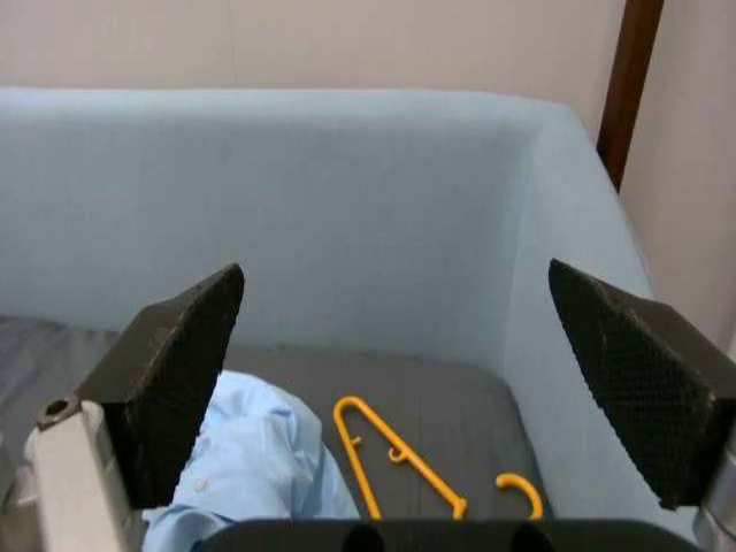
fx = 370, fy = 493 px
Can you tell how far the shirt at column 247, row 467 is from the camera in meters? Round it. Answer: 0.40 m.
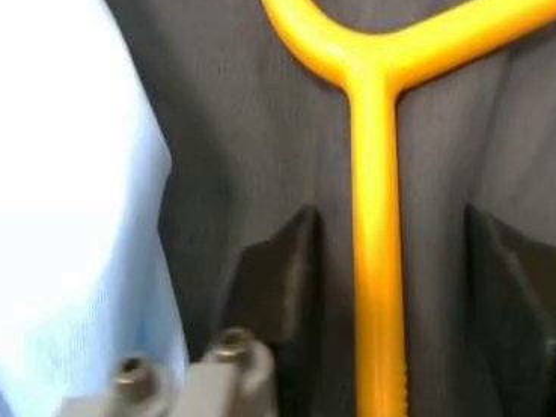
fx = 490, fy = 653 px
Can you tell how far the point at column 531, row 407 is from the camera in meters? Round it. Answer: 0.09 m.
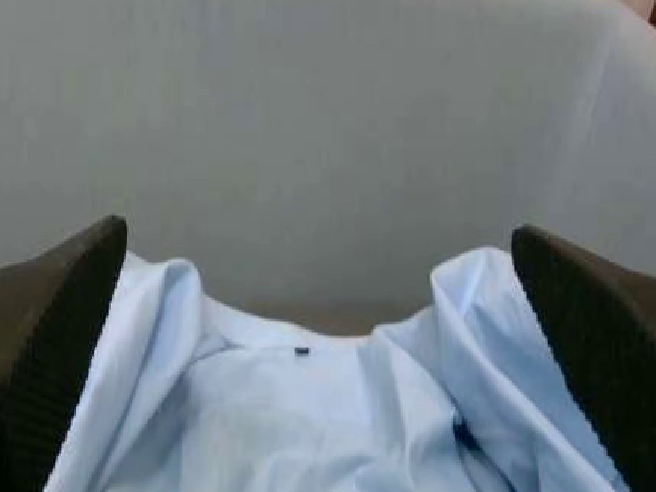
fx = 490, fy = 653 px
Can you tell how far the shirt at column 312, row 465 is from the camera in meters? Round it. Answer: 0.37 m.
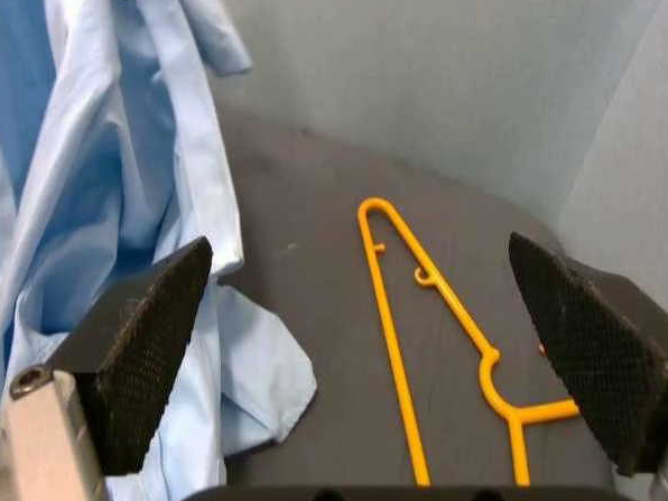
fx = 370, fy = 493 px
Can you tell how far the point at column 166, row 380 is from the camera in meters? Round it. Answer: 0.09 m.
